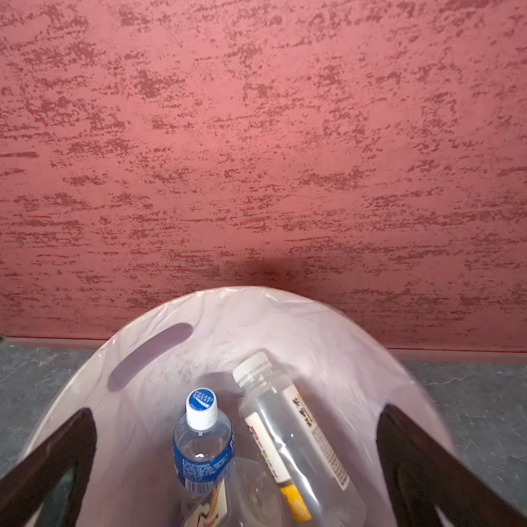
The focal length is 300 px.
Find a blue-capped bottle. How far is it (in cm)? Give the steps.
Location: (203, 438)
Edges: (197, 388), (209, 491)
Size in pixels = sqrt((209 - 197)**2 + (491 - 388)**2) = 104 px
Actual size ~ 10.1 cm
Depth = focal length * actual size / size in pixels = 300 * 10.1 / 104 = 29.1 cm
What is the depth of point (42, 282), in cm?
54.0
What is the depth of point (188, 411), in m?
0.295
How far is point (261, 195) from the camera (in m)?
0.362
